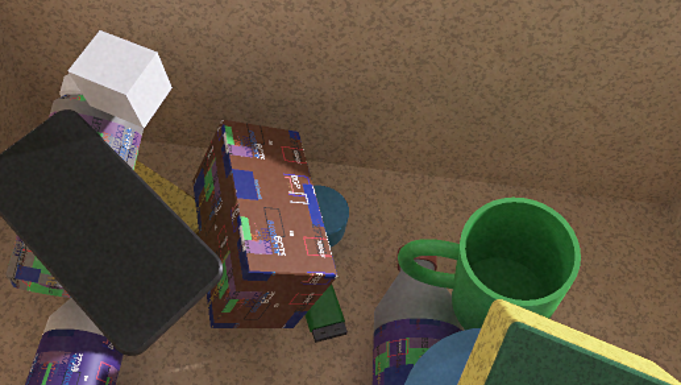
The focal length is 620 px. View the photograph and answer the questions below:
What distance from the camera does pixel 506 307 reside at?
0.255 m

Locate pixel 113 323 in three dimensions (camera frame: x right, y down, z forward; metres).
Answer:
(-0.122, 0.070, 0.333)

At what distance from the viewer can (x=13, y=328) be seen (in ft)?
1.456

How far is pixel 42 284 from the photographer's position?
36.9 centimetres

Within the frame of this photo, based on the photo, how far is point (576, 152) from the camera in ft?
1.762

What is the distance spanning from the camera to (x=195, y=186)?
0.480 m

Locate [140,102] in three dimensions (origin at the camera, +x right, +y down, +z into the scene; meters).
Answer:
(-0.119, -0.054, 0.363)

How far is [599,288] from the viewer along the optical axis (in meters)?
0.531

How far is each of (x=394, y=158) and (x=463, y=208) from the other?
7.5 cm

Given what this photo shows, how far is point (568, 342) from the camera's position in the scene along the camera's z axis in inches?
9.22

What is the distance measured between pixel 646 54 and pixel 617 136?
8.9 centimetres

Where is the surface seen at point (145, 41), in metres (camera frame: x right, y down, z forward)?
(-0.146, -0.113, 0.457)

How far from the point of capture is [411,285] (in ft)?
1.458

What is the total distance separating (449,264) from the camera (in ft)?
1.719
